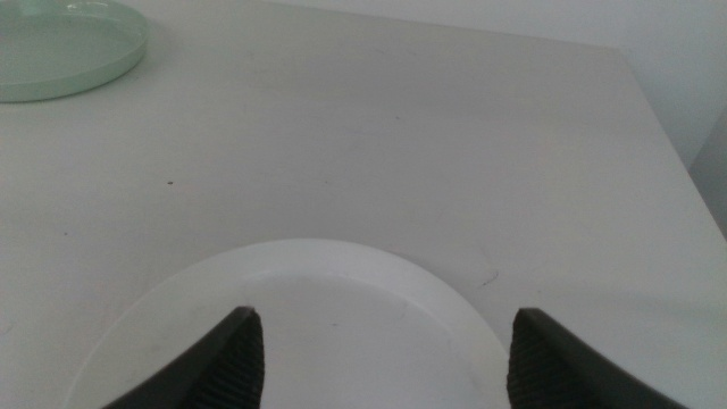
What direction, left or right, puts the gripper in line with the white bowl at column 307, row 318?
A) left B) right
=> A)
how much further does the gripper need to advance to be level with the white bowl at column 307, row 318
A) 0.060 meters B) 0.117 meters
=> B)
